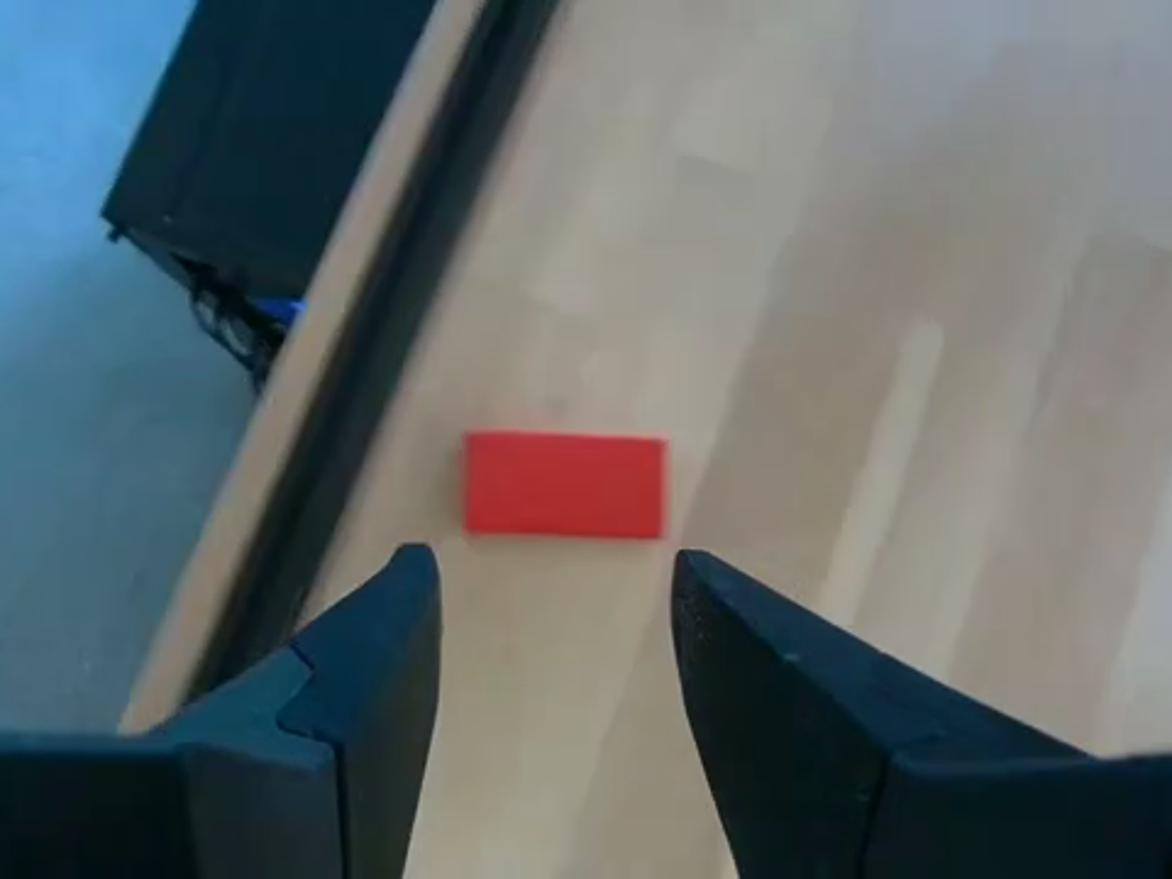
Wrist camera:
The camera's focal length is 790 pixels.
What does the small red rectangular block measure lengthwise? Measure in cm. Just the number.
5.9
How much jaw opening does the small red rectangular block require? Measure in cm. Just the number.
2.9
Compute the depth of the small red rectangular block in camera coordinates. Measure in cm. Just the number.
23.4
